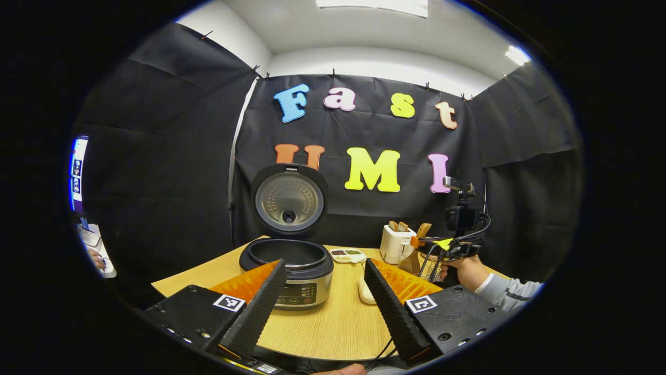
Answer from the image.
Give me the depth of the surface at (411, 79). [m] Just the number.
1.003
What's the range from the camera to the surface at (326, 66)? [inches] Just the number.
41.5
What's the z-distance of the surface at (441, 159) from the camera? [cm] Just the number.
92.6
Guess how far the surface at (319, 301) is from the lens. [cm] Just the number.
30.6
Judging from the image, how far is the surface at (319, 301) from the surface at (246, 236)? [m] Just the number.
0.861
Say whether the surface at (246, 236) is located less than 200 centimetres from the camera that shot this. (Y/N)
Y
